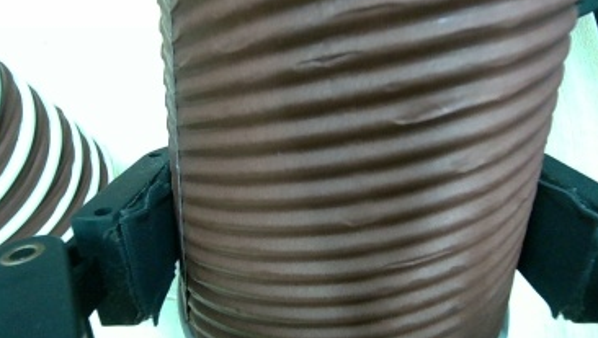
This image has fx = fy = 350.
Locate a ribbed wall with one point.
(361,177)
